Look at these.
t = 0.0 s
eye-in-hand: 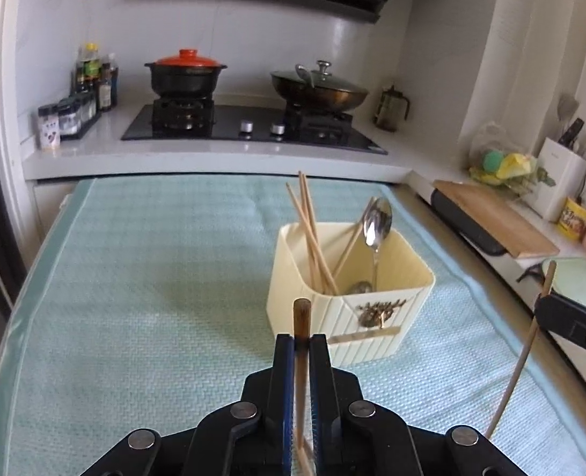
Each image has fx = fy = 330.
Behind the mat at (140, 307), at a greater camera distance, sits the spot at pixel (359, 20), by 72.2 cm.
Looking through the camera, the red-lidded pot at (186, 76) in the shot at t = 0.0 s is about 81.2 cm away.
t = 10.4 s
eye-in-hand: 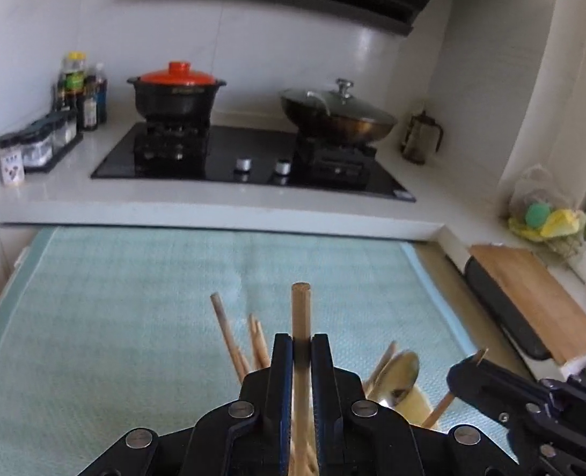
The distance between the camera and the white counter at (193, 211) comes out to 57.8 cm.
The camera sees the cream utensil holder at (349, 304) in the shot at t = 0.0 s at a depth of 30.4 cm.
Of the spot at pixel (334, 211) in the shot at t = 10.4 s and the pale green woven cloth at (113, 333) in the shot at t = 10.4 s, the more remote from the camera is the spot at pixel (334, 211) in the shot at t = 10.4 s.
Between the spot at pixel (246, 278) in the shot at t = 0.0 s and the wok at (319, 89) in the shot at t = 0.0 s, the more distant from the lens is the wok at (319, 89) in the shot at t = 0.0 s.
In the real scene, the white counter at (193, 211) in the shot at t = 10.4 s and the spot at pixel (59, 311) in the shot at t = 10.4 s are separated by 29.4 cm, point to point.
